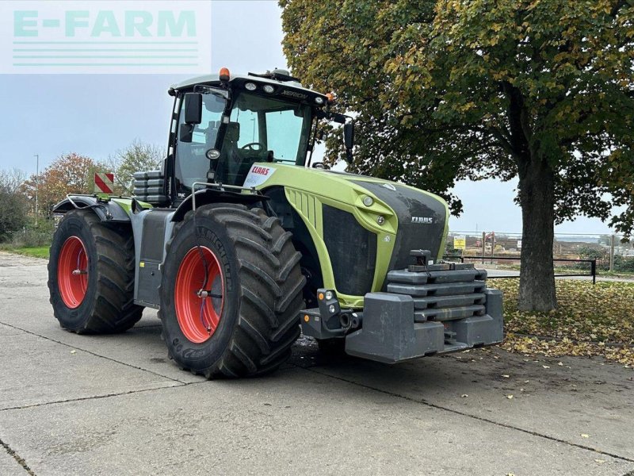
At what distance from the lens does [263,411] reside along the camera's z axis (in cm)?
478

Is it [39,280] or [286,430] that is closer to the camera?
[286,430]

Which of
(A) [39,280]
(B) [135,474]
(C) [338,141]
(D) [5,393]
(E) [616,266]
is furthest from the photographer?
(E) [616,266]

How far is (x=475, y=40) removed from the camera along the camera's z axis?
7816 millimetres

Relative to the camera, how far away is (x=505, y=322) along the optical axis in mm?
9844

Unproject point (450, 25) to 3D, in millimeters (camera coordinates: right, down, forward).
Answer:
(1700, -2699, 7938)

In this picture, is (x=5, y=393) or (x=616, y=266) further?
(x=616, y=266)

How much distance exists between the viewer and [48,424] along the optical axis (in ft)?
14.2

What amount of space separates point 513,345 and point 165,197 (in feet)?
15.9

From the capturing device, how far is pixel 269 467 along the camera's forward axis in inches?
145

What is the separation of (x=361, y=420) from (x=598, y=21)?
563 centimetres

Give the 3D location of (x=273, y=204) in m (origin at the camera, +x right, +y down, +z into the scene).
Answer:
(-0.44, -0.34, 6.34)

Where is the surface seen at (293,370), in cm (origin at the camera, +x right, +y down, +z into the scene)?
(-23, 132, 621)

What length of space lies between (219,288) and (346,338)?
59.2 inches

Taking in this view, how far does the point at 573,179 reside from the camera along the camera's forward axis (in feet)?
40.2

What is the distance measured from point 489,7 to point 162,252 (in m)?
4.86

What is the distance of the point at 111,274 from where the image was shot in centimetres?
754

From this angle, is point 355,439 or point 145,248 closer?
point 355,439

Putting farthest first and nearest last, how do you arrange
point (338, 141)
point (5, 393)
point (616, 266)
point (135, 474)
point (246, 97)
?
point (616, 266) > point (338, 141) > point (246, 97) > point (5, 393) > point (135, 474)

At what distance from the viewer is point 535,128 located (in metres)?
8.94

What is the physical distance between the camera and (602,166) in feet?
30.5

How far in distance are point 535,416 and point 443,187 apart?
710cm

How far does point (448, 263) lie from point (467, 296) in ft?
1.14
